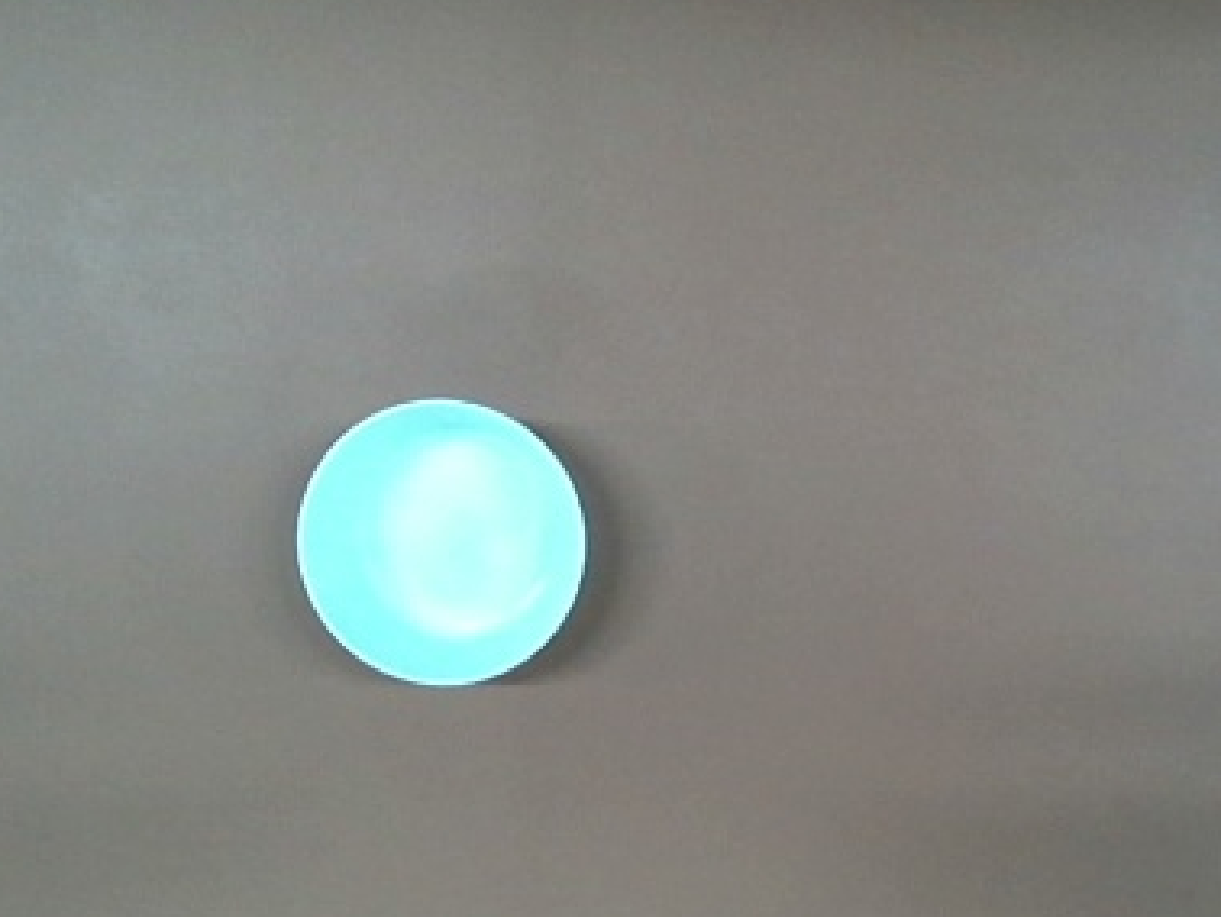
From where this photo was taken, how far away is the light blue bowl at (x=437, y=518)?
It's 55.2 centimeters away.
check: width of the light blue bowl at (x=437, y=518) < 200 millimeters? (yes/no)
yes
